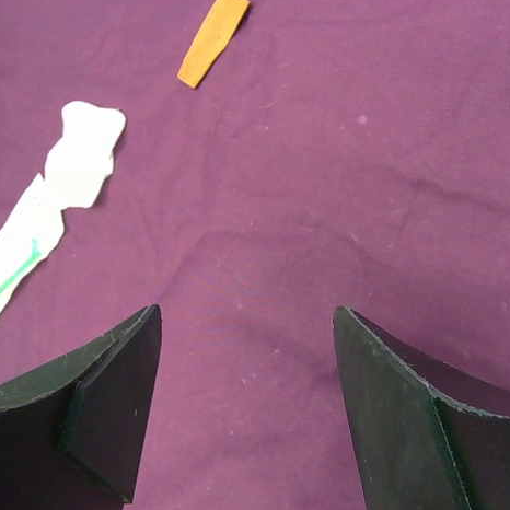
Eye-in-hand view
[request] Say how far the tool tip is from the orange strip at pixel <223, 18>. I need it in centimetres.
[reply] 19.1 centimeters
